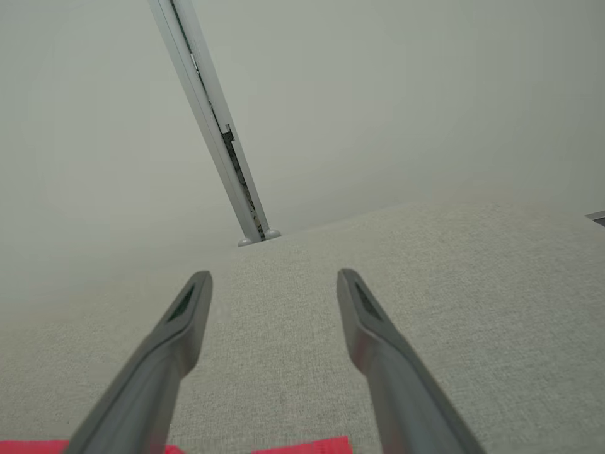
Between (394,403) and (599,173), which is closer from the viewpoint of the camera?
(394,403)

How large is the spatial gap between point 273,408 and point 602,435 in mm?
188

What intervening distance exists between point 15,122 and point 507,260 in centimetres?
86.3

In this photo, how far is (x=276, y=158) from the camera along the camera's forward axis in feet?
2.263

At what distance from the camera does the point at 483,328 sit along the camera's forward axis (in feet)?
0.779

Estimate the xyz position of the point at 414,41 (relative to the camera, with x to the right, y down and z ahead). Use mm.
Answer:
(201, -337, 611)

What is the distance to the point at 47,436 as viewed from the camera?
0.730 feet

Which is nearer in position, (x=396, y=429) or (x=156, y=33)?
(x=396, y=429)

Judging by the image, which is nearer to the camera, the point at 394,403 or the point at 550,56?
the point at 394,403

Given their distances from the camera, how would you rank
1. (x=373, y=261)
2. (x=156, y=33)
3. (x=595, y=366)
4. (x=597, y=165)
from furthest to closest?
(x=597, y=165), (x=156, y=33), (x=373, y=261), (x=595, y=366)

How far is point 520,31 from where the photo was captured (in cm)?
61.6

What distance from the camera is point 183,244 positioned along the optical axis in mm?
750

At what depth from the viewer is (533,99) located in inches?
26.51

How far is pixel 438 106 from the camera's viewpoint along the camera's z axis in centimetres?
66.7

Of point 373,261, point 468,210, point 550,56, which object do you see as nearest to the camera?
point 373,261

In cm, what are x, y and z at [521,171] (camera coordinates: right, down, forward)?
(48.4, -12.2, 74.3)

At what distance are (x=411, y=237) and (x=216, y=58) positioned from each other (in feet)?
1.607

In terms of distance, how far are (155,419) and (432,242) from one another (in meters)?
0.337

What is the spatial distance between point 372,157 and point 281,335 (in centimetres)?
52.8

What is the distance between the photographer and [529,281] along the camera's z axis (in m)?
0.271

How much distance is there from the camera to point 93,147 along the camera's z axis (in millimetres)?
627

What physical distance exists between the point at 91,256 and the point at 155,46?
1.684ft

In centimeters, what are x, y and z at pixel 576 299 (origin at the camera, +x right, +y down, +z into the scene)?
(20.7, 5.5, 24.6)
